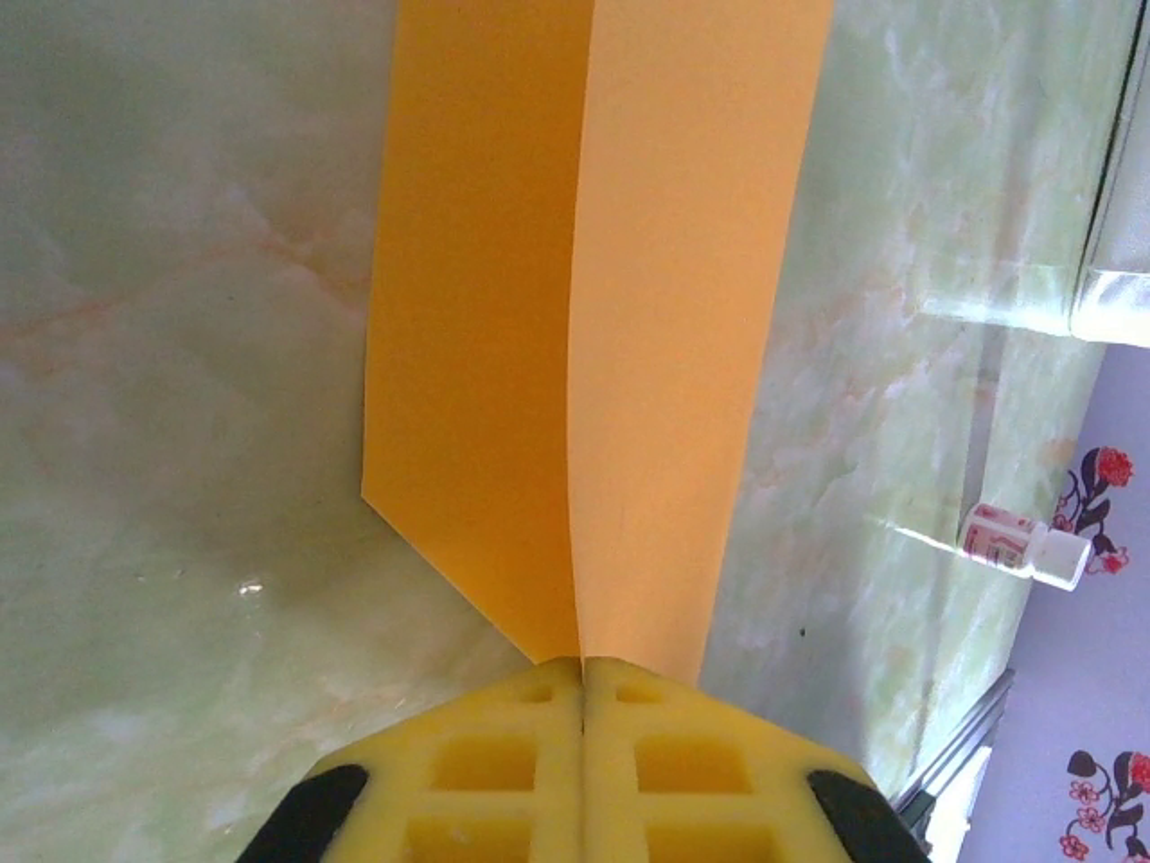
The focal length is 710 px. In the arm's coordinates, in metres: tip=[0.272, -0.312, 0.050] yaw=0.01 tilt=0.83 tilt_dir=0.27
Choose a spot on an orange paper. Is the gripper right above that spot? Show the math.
Orange paper: pixel (593, 160)
Where the gripper would land: (538, 624)
Error right in the image ≈ 0.019 m
Error up in the image ≈ 0.064 m
Image right, in the arm's axes = (cos(yaw), sin(yaw)) = (cos(0.01), sin(0.01)) = (1.000, 0.010)
Image up, in the arm's axes = (-sin(yaw), cos(yaw)) = (-0.010, 1.000)
Move = error right × image right + error up × image up = 0.019 × (1.000, 0.010) + 0.064 × (-0.010, 1.000) = (0.018, 0.064) m
Target = tip + move = (0.272, -0.312) + (0.018, 0.064) = (0.290, -0.248) m
Length of the move = √(0.018² + 0.064²) = 0.066 m
Lined up (within 0.02 m)? 0.066 ≥ 0.02, so no
